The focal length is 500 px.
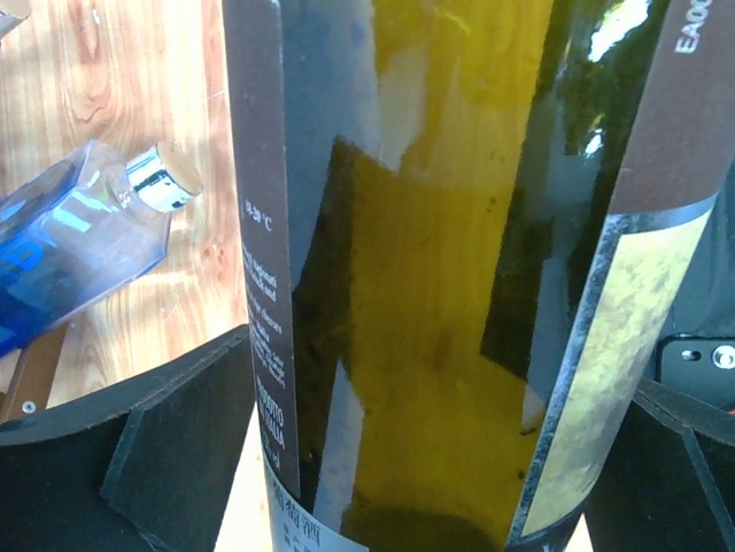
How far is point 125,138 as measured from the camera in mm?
364

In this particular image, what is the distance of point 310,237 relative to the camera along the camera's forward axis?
0.062m

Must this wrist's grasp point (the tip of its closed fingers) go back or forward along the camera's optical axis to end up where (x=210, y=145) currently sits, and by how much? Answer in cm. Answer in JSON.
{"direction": "forward", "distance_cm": 20.0}

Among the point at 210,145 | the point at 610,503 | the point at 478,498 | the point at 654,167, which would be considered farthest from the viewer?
the point at 210,145

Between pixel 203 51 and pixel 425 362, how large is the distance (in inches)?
13.50

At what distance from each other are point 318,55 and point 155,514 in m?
0.087

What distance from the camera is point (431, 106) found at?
1.98 inches

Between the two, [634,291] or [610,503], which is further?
[610,503]

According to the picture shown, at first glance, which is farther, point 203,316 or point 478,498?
point 203,316

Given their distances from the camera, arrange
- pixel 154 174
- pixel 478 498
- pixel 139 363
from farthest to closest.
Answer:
1. pixel 139 363
2. pixel 154 174
3. pixel 478 498

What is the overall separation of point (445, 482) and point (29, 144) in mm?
424

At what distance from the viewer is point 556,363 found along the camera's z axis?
6.2 cm

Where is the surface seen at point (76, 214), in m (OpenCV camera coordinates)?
(-0.150, -0.032, 0.269)

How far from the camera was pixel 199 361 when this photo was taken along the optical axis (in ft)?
0.380

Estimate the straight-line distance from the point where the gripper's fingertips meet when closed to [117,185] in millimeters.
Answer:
201

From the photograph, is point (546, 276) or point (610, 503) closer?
point (546, 276)

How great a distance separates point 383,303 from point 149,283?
35.0 centimetres

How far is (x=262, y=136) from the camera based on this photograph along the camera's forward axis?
61 millimetres

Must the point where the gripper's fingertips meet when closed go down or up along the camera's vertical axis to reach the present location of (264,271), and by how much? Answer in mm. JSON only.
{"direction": "up", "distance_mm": 21}

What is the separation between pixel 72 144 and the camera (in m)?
0.374

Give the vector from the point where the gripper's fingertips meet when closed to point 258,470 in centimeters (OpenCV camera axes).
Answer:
(-9.1, 12.3, 22.2)

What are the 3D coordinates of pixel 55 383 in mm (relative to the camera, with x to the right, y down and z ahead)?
(-241, 84, 402)

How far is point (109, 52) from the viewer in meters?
0.359

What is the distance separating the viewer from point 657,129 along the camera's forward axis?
1.92 inches

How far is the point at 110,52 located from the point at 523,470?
0.396m

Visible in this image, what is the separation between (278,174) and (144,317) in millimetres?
354

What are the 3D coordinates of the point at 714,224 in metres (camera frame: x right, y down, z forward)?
(0.206, -0.030, 0.276)
